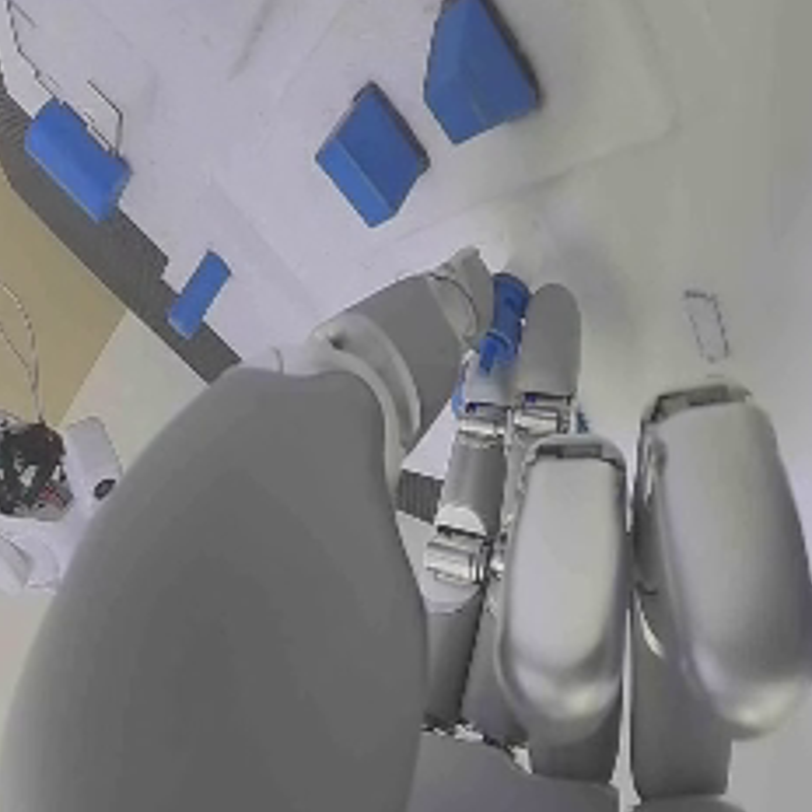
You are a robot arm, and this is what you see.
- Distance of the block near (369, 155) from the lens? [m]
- About 0.10 metres from the camera.
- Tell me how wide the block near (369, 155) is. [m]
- Best guess: 0.02 metres.
